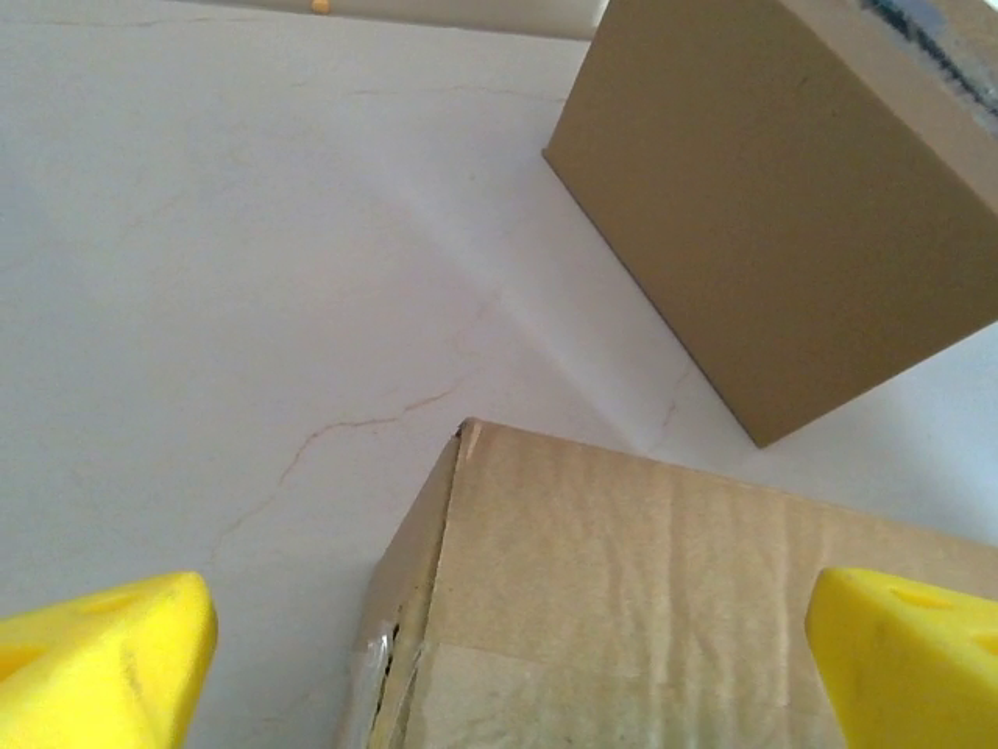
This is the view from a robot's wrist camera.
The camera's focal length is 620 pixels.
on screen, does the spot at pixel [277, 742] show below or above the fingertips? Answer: In the photo, the spot at pixel [277, 742] is below the fingertips.
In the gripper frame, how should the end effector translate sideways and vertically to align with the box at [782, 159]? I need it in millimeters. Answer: The gripper should go 119 mm right and 41 mm up.
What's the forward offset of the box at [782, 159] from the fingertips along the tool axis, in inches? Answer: Approx. 8 in.
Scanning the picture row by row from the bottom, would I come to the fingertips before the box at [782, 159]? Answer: Yes.
